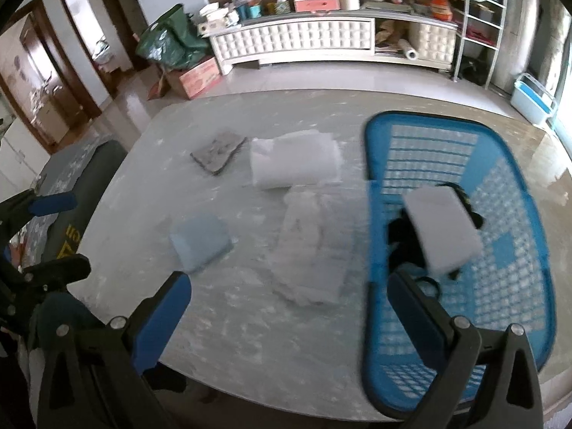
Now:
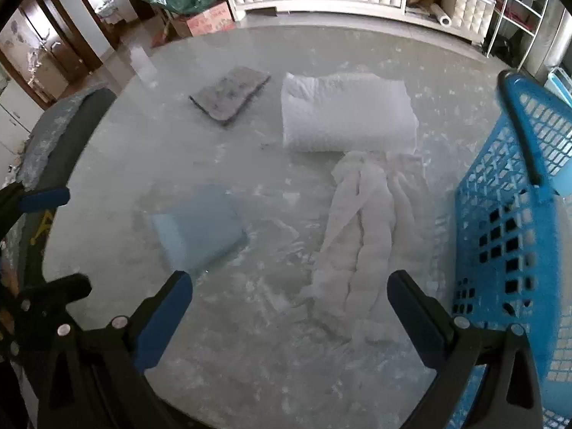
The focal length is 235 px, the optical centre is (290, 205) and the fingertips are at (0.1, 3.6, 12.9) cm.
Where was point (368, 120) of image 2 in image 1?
[304, 163]
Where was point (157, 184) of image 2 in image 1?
[170, 216]
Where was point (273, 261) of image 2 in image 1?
[249, 258]
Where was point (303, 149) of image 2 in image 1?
[266, 187]
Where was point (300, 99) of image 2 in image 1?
[262, 154]
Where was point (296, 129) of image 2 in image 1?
[259, 174]
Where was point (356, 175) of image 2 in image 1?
[297, 199]
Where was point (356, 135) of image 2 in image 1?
[297, 174]
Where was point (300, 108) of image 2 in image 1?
[262, 160]
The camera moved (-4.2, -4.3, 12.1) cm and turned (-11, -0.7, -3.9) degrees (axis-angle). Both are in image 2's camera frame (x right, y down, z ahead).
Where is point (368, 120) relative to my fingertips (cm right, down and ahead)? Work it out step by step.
In image 1: (304, 163)
Lens distortion: too large to triangulate
Depth by eye ≈ 20.4 cm
Right of the camera ≈ 7.4 cm
Down from the camera ≈ -8.1 cm
Offset = (right, down, depth) − fingertips = (7.4, -8.1, 20.4) − (0.1, 3.6, 12.9) = (7.3, -11.7, 7.5) cm
If I closed now, would that point be between the fingertips? no
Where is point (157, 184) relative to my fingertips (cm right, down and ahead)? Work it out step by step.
In image 1: (170, 216)
Lens distortion: too large to triangulate
Depth by eye ≈ 26.1 cm
Right of the camera ≈ -16.7 cm
Down from the camera ≈ -2.7 cm
Offset = (right, down, depth) − fingertips = (-16.7, -2.7, 26.1) − (0.1, 3.6, 12.9) = (-16.8, -6.3, 13.2) cm
If I closed now, would that point be between the fingertips? no
